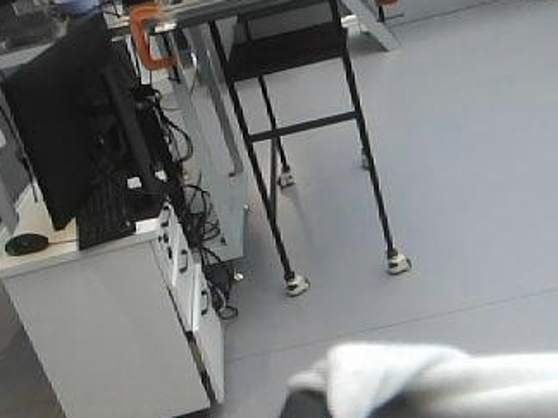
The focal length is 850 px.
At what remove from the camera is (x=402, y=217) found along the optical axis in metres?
3.382

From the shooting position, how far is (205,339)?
2581 mm

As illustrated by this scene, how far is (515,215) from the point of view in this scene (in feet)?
10.302

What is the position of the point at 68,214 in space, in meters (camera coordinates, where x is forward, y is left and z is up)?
(2.162, 0.520, -0.014)

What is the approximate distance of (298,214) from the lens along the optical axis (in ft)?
12.155

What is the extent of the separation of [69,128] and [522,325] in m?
1.427

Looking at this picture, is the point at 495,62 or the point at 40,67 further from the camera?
the point at 495,62

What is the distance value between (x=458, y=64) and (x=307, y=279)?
84.51 inches

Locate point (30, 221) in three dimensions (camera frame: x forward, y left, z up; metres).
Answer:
(2.465, 0.696, -0.035)

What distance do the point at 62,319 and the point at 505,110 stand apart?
2.473m

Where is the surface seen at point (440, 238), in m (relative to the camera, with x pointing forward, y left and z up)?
(3.148, -0.603, -0.110)

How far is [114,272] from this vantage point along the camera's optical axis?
228.5 cm

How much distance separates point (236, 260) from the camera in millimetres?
3425

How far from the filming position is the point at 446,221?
3250 millimetres

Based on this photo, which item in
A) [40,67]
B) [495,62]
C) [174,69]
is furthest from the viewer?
[495,62]

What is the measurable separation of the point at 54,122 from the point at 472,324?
1.374 m

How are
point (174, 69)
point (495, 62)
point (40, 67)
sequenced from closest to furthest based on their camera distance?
point (40, 67) < point (174, 69) < point (495, 62)

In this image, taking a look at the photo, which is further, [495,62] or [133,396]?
[495,62]

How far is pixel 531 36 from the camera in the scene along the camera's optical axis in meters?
4.871

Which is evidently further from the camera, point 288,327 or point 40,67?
point 288,327

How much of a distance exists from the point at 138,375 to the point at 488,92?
257.0 cm

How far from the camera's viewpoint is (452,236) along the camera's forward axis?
313.6 cm

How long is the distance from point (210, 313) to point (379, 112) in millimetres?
2004
